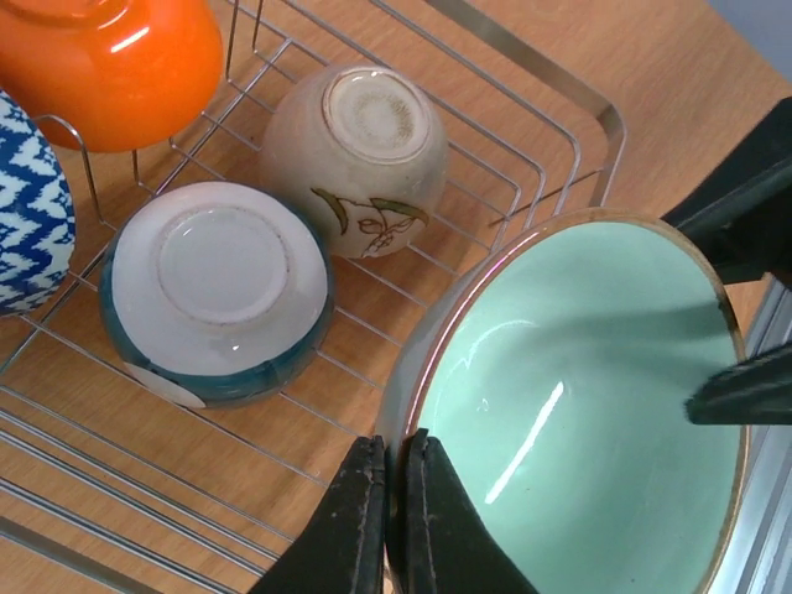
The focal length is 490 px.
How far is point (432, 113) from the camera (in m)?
0.27
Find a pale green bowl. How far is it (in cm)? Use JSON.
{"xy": [582, 408], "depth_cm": 15.5}
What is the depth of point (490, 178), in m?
0.38
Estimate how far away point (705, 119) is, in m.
0.48
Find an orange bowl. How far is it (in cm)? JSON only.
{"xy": [113, 61], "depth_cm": 20.9}
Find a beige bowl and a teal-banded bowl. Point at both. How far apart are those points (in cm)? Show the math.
Beige bowl: at (358, 160), depth ~ 24.6 cm
Teal-banded bowl: at (215, 291), depth ~ 20.5 cm
Offset in the image plane ~ 8.8 cm
Depth offset = 24.6 - 20.5 = 4.1 cm
Total distance = sqrt(offset in the image plane**2 + depth offset**2) = sqrt(8.8**2 + 4.1**2) = 9.7 cm
